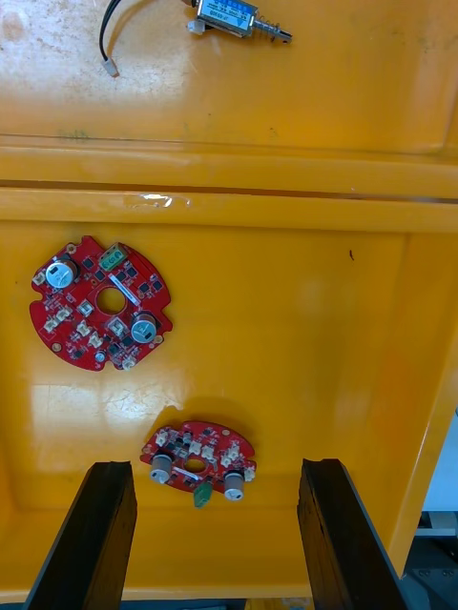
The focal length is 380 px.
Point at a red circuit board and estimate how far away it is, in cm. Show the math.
Location: (147, 289)
Endpoints: (56, 254), (143, 357)
Apparent size = √((143 - 56)² + (357 - 254)²) = 135 px
Real size ≈ 9.2 cm
Distance = focal length · real size / apparent size = 380 · 9.2 / 135 = 25.9 cm
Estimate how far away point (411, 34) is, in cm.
21.1
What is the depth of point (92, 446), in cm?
31.2
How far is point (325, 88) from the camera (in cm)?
22.0
